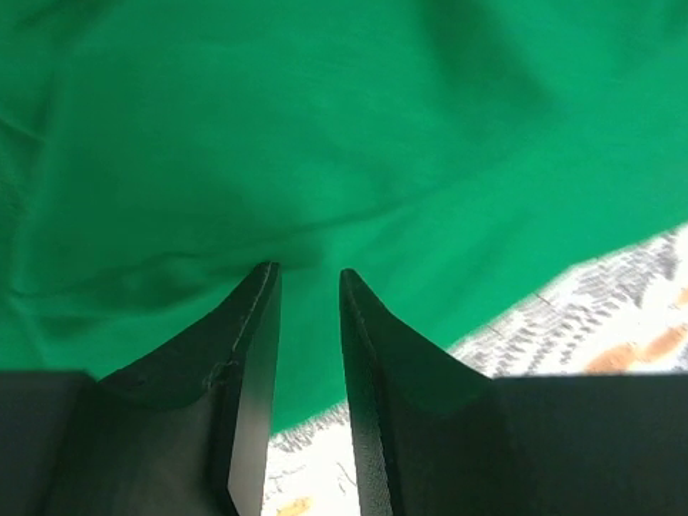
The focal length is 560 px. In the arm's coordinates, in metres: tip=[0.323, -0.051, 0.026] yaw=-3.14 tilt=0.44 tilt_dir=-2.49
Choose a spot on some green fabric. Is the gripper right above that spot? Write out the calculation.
Green fabric: at (450, 80)
Going straight down, the gripper lands at: (290, 250)
Gap right in the image ≈ 0.048 m
Gap up in the image ≈ 0.043 m
Image right, in the arm's axes = (cos(yaw), sin(yaw)) = (cos(-3.14), sin(-3.14)) = (-1.000, -0.002)
Image up, in the arm's axes = (-sin(yaw), cos(yaw)) = (0.002, -1.000)
Move = gap right × image right + gap up × image up = 0.048 × (-1.000, -0.002) + 0.043 × (0.002, -1.000) = (-0.048, -0.043) m
New position = tip + move = (0.323, -0.051) + (-0.048, -0.043) = (0.275, -0.094) m
Length of the move = √((-0.048)² + (-0.043)²) = 0.064 m
Lined up (within 0.02 m)? 0.064 ≥ 0.02, so no
